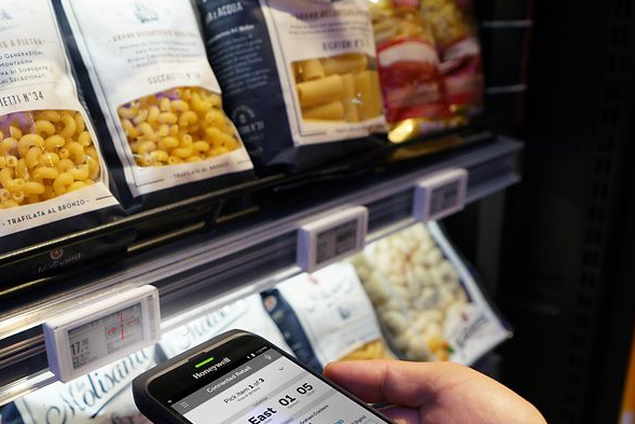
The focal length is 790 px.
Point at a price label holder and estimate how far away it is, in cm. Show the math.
Location: (102, 330)
Opposite edges: (46, 358), (159, 302)
Size in the image = sqrt((159 - 46)**2 + (358 - 302)**2) = 126 px
Real size ~ 6.5 cm
Depth = focal length * real size / size in the image = 790 * 6.5 / 126 = 40.8 cm
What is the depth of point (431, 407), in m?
0.55
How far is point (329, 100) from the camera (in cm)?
52.9
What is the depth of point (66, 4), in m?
0.46
